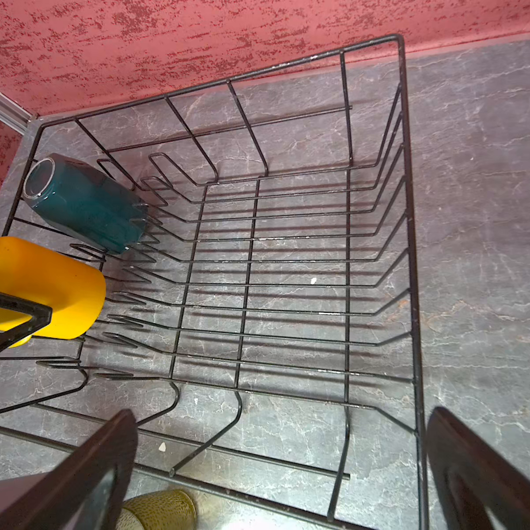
**To centre the yellow mug at 54,288, which direction would be counterproductive to pan, left or right?**
right

**Which way, right or left, should the teal mug at 88,206 be pushed, as seen from the camera, to bring it to the middle of the picture?**
right

